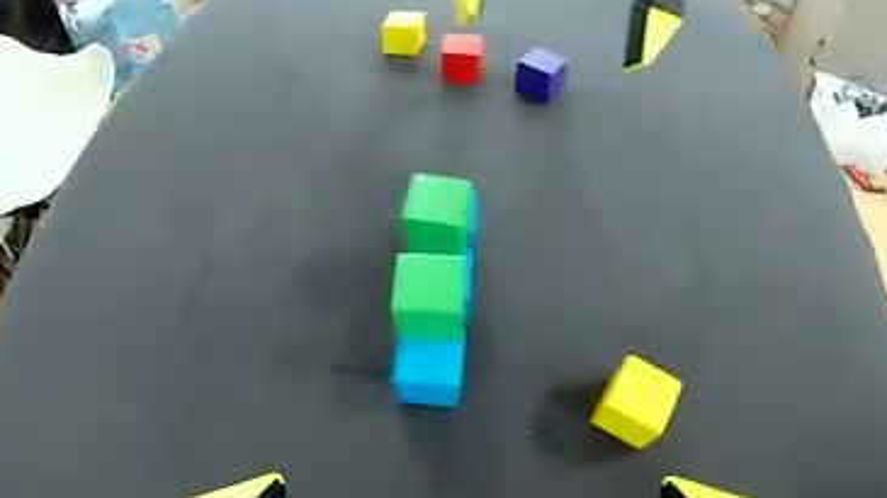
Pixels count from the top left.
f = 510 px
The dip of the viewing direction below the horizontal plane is 54 degrees.
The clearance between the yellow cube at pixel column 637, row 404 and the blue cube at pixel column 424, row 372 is 6.4 centimeters.
